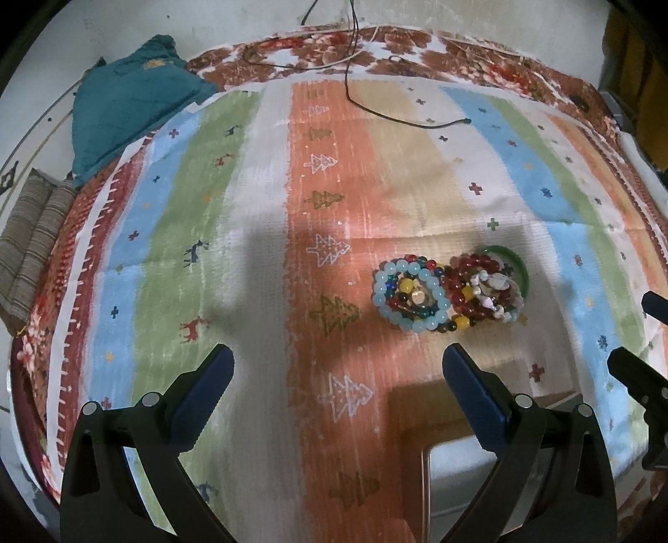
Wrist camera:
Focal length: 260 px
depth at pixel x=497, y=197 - 27 cm
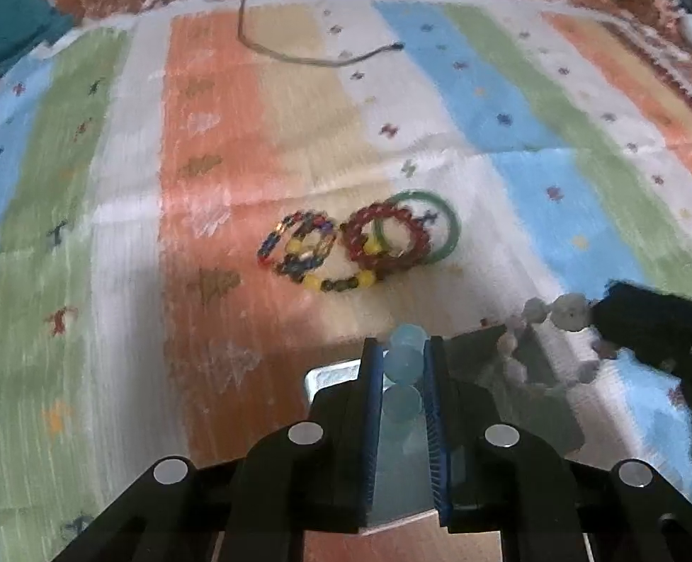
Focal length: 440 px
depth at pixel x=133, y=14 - 55 cm
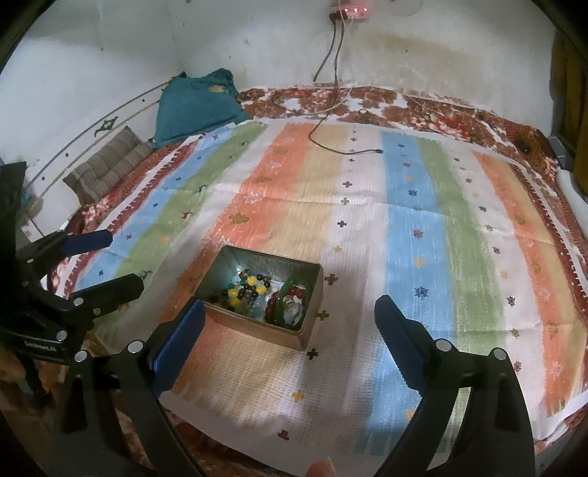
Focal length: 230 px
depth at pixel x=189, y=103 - 80 cm
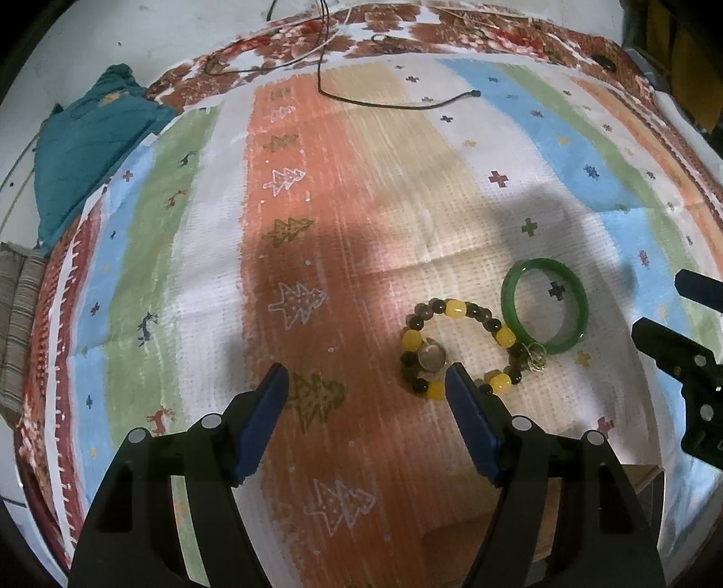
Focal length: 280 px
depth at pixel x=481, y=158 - 23 cm
